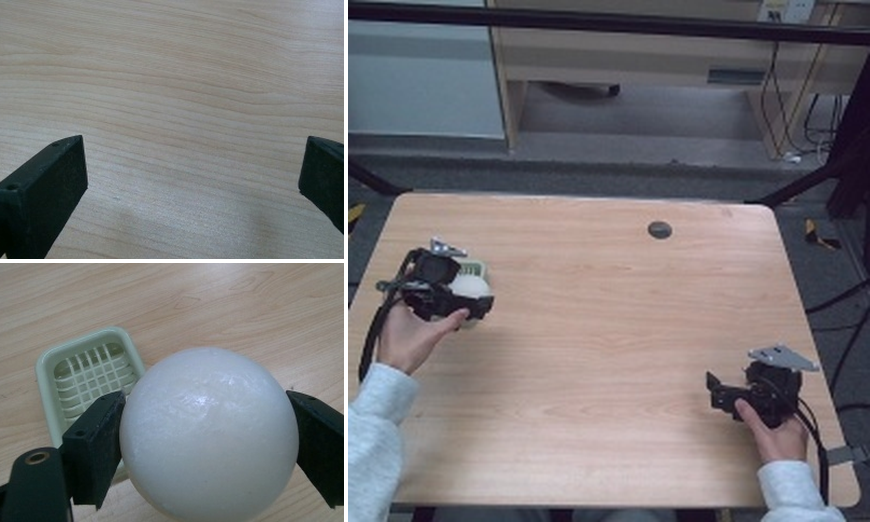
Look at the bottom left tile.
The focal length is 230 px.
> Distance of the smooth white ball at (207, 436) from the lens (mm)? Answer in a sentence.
The smooth white ball at (207, 436) lies at roughly 71 mm from the camera.
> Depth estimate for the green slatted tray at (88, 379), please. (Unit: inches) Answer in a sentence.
Along the camera's viewing axis, the green slatted tray at (88, 379) is 8.3 in out.
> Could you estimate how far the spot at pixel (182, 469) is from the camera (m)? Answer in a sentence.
The distance between the lens and the spot at pixel (182, 469) is 0.071 m.
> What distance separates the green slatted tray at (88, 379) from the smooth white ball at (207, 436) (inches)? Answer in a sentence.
Going straight from the green slatted tray at (88, 379) to the smooth white ball at (207, 436) covers 6.5 in.
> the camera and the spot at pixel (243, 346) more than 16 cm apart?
yep
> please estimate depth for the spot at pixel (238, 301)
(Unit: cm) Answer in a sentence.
The spot at pixel (238, 301) lies at roughly 25.9 cm from the camera.
